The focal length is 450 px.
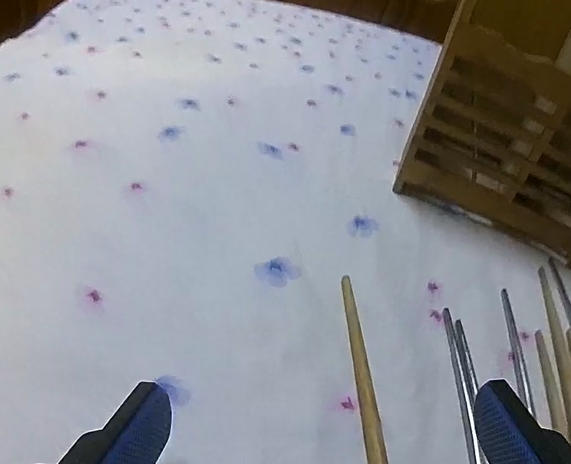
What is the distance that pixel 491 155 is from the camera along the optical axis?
238mm

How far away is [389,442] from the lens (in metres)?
0.162

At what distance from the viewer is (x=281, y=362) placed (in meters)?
0.180

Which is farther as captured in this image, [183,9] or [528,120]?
[183,9]

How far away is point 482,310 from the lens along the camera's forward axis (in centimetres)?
21.9

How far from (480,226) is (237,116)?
0.176 metres

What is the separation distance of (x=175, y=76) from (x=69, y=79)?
0.083m

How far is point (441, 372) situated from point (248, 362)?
8.8 cm

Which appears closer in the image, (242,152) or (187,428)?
(187,428)

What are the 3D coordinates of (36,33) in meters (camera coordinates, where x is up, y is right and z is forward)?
(0.189, -0.236, 0.349)

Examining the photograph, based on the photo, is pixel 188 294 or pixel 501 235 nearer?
pixel 188 294

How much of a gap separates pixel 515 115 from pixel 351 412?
175 millimetres

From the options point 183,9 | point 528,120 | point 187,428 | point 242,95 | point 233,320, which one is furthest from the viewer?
point 183,9

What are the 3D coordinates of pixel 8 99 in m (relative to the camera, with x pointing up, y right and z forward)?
(0.098, -0.200, 0.271)

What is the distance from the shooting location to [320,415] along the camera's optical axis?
0.166 metres

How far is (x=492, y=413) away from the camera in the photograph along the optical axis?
0.097 m

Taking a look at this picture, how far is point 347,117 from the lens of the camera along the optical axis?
32.6 centimetres

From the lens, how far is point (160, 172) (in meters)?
0.246

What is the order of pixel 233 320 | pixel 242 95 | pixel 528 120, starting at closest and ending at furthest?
pixel 233 320
pixel 528 120
pixel 242 95

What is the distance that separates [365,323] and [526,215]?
135 mm

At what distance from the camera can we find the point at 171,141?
0.268 metres

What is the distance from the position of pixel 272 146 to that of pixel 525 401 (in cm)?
20.7

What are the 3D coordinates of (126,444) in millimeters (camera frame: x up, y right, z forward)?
(-46, -36, 87)
